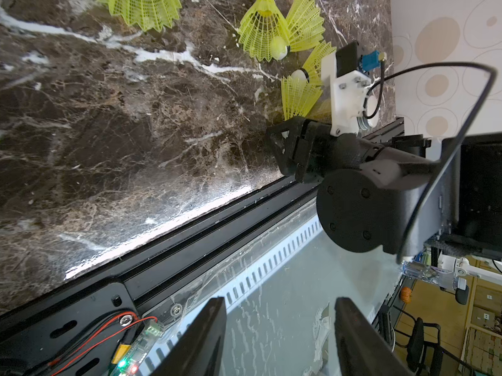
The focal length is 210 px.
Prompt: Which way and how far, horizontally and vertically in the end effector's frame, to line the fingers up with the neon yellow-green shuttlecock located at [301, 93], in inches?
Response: right 1.3 in, up 2.6 in

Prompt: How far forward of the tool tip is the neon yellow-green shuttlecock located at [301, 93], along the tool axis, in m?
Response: 0.255 m

